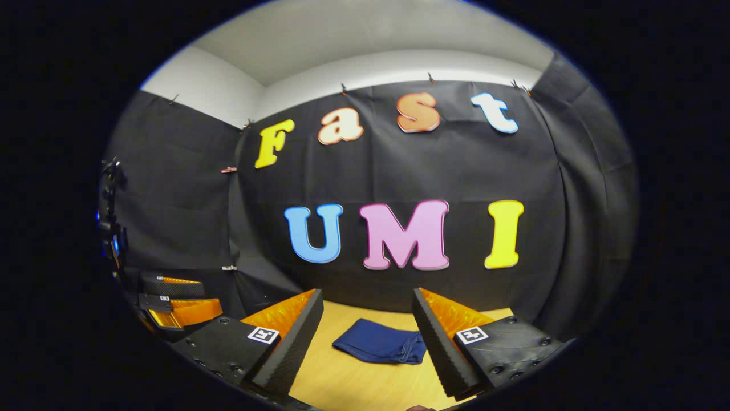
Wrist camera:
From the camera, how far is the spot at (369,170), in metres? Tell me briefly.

Depth: 0.749 m.

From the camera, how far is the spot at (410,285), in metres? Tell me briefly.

Depth: 0.718 m.

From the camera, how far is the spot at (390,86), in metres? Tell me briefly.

Depth: 0.694 m.

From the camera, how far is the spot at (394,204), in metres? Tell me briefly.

Depth: 0.721 m.

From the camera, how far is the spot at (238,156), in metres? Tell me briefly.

Depth: 0.924 m.

